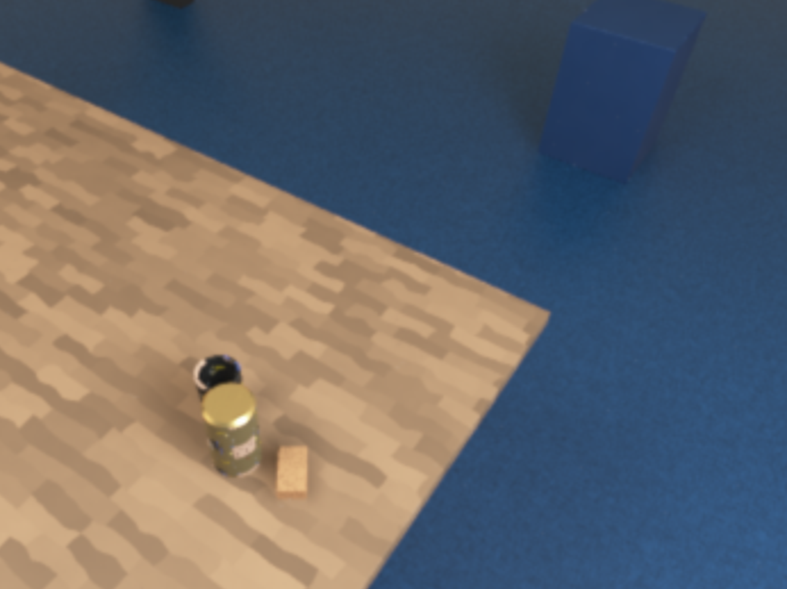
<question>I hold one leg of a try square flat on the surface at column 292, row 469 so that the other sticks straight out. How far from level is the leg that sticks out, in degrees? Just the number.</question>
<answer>90</answer>
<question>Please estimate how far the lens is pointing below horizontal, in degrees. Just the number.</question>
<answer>45</answer>
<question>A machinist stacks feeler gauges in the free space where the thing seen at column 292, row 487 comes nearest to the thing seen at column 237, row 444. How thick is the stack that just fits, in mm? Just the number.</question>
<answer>23</answer>
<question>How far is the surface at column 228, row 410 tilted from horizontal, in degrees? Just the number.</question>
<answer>2</answer>
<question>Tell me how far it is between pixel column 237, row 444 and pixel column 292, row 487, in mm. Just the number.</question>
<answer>90</answer>
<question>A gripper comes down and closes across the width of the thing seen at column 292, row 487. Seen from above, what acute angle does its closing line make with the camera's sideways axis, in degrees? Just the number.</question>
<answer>8</answer>
